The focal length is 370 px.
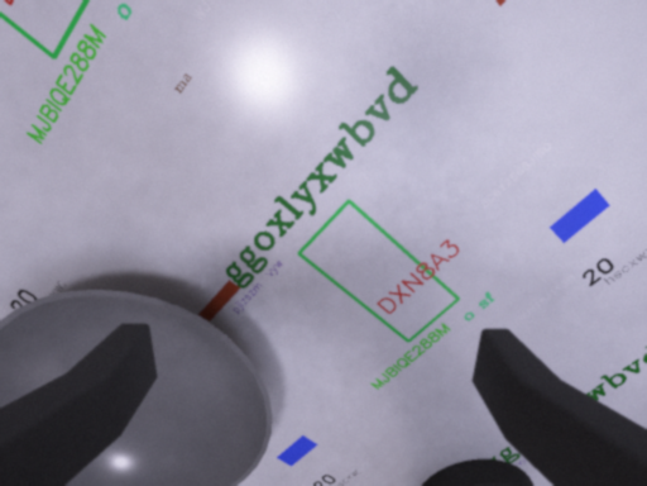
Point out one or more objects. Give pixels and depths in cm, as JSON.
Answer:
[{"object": "bowl", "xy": [182, 410], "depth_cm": 23.2}]

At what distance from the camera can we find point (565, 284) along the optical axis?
0.678ft

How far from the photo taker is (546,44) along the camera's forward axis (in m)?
0.161

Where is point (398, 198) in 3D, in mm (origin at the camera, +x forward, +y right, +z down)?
(186, 38, -23)

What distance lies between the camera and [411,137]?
17.5 cm

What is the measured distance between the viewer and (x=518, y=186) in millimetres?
185

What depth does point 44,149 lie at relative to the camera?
175 mm

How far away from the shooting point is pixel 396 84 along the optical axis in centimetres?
16.6

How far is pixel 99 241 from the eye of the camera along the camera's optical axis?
19.2 cm

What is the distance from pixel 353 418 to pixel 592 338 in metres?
0.155

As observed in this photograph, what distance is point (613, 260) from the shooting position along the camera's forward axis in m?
0.201

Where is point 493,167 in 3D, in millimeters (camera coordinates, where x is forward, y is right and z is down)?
(181, 84, -37)

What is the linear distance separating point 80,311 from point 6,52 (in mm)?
123

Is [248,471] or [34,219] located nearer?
[34,219]

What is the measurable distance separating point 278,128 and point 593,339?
22.0 cm

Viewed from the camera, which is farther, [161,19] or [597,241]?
[597,241]

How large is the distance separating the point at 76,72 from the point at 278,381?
193mm

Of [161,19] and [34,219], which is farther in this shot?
[34,219]
